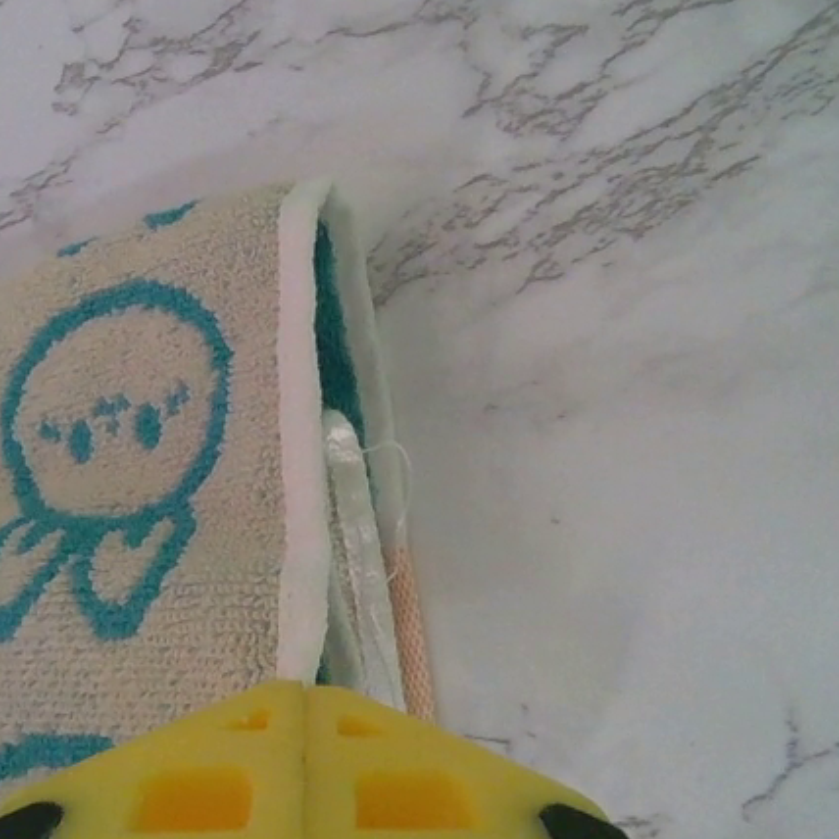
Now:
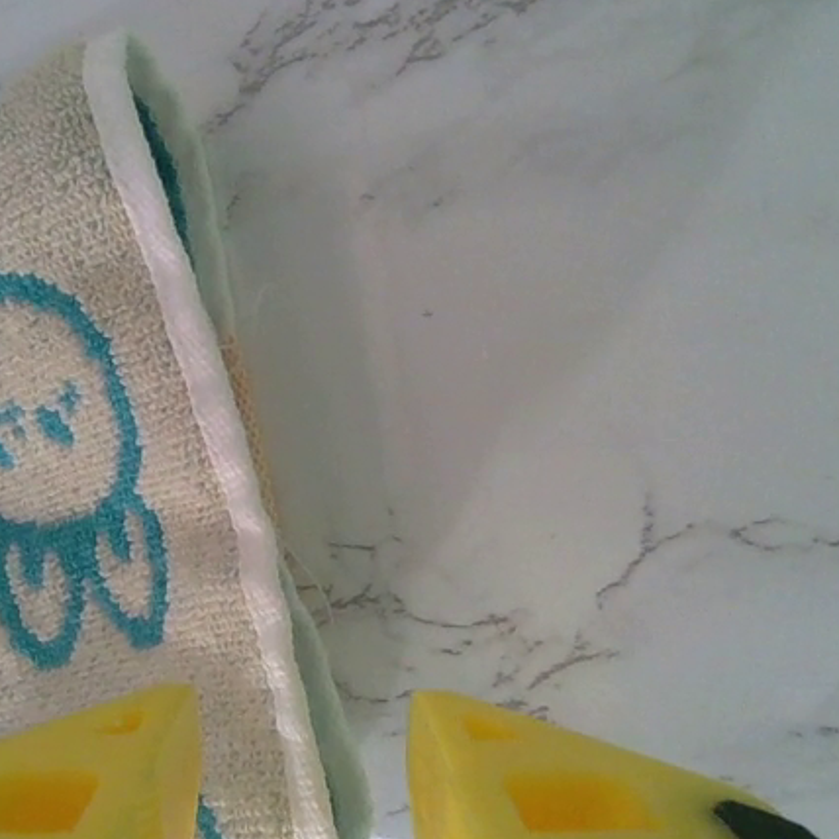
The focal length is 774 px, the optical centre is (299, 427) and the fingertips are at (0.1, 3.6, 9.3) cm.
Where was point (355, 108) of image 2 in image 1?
[476, 323]
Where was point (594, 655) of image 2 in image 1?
out of view
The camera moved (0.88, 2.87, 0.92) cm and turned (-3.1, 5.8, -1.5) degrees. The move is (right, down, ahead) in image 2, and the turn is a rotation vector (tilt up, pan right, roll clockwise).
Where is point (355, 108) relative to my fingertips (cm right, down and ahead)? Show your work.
Match in image 1: (476, 323)
Lens distortion: small
With the camera's turn undone = (476, 323) rotated by (3.1, -5.8, 1.5) degrees = (399, 286)
Shift in y = 286 - 108 = 178 px
Pixels from centre = 286 - 427 = -141 px
Depth = (focal length * move down - pixels from centre * move ahead) / shift = (774 * 2.87 - (-141) * 0.92) / 178 = (2221.38 - (-129.72)) / 178 = 2351.1 / 178 = 13.2 cm
Right of the camera = (x - centre x) * depth / focal length = (355 - 299) * 13.2 / 774 = 1.0 cm
Down from the camera = (y - centre y) * depth / focal length = (108 - 427) * 13.2 / 774 = -5.4 cm
From the fingertips = (right, down, depth) - fingertips = (1.0, -5.4, 13.2) - (0.1, 3.6, 9.3) = (0.9, -9.0, 3.9) cm
If I closed now, would that point be between the fingertips? no
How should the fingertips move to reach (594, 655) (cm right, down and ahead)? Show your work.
Match in image 1: out of view, so can't triangulate
Estimated depth ~ 12.3 cm
Right of the camera = (x - centre x) * depth / focal length = (594 - 299) * 12.3 / 774 = 4.7 cm
Down from the camera = (y - centre y) * depth / focal length = (655 - 427) * 12.3 / 774 = 3.6 cm
From the fingertips = (right, down, depth) - fingertips = (4.7, 3.6, 12.3) - (0.1, 3.6, 9.3) = (4.6, 0.0, 3.0) cm
If I closed now, would that point be between the fingertips? no
